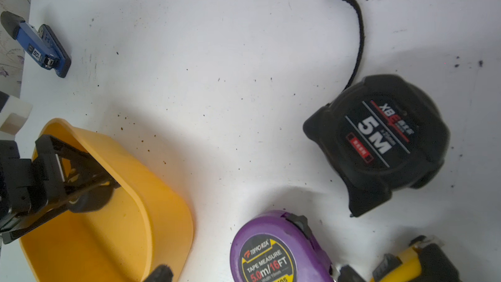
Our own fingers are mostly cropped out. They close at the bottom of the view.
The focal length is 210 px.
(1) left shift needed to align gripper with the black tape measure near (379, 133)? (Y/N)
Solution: N
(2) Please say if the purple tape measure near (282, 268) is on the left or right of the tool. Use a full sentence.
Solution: For alignment with the purple tape measure near (282, 268), the direction of travel is right.
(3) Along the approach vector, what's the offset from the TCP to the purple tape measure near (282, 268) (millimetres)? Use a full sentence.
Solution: In the pointing direction, the distance still to close between the jaws and the purple tape measure near (282, 268) is 39 millimetres.
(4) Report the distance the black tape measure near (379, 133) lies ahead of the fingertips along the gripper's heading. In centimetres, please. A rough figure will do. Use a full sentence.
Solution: Counting only the direction the gripper points, the black tape measure near (379, 133) is ahead of the jaw tips by 5 centimetres.
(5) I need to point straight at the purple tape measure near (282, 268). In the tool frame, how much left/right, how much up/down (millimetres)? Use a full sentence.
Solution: Move the gripper 23 millimetres to the right and 45 millimetres down.
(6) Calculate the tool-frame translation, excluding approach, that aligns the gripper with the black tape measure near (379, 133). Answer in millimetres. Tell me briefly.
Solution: Shift 75 millimetres to the right and 45 millimetres up.
